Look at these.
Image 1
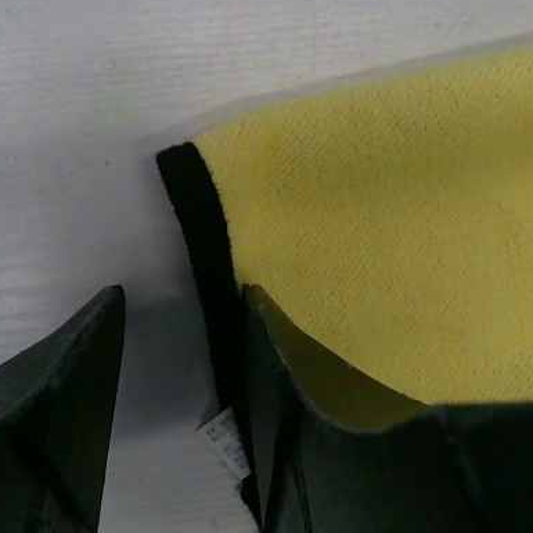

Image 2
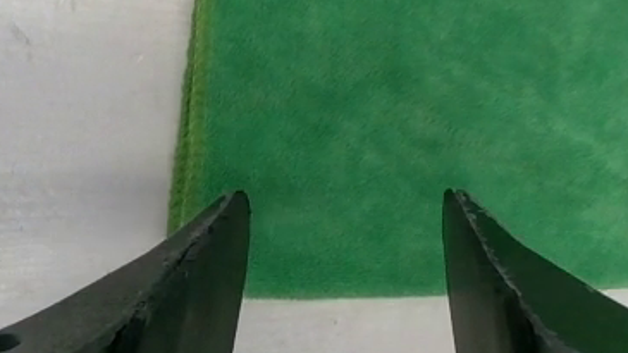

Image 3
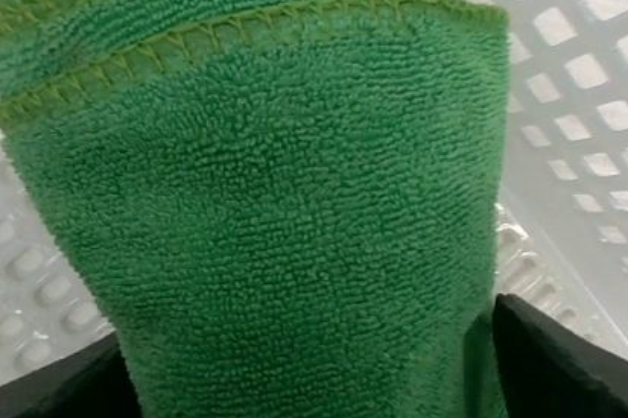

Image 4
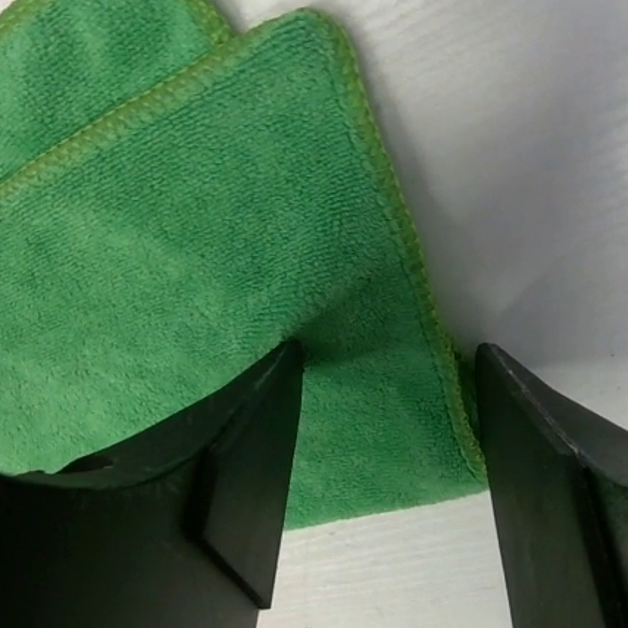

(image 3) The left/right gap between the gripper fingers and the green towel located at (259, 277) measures 0.8 cm left.
